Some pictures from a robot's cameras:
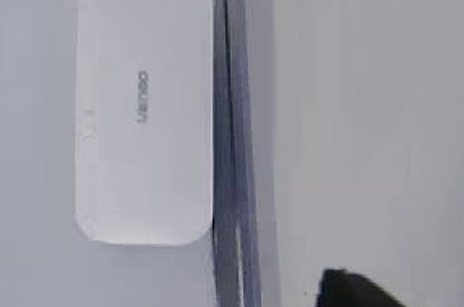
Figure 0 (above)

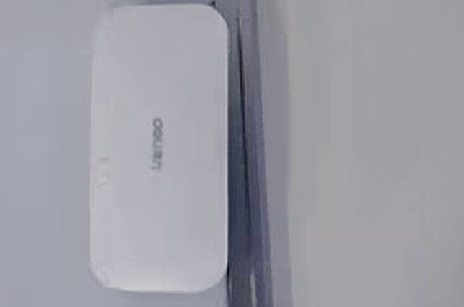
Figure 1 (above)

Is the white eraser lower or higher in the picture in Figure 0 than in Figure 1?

higher

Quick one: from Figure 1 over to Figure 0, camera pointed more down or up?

down

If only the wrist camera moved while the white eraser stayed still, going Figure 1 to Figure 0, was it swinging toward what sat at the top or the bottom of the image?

the bottom

